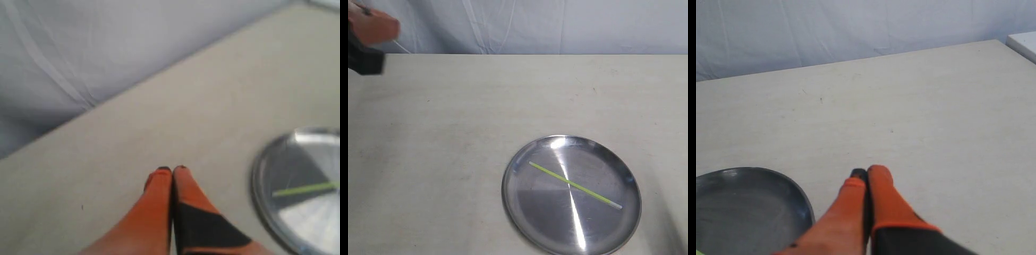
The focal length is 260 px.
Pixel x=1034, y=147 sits 14.4 inches from the camera.
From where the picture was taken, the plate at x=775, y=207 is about 13.1 inches away.
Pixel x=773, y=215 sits 12.7 inches from the camera.
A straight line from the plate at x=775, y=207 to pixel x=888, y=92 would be 11.8 inches long.
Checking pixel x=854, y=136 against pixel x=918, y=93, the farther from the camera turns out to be pixel x=918, y=93.
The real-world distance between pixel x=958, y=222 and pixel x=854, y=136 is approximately 7.9 inches.
